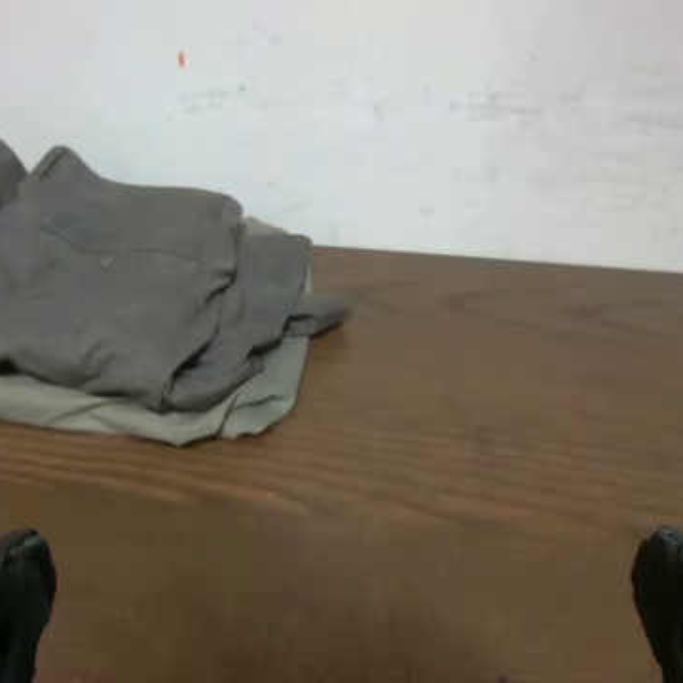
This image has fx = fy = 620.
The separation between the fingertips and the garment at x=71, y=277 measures 39.4 cm.
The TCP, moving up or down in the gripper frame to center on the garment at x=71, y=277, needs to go 7.6 cm down.
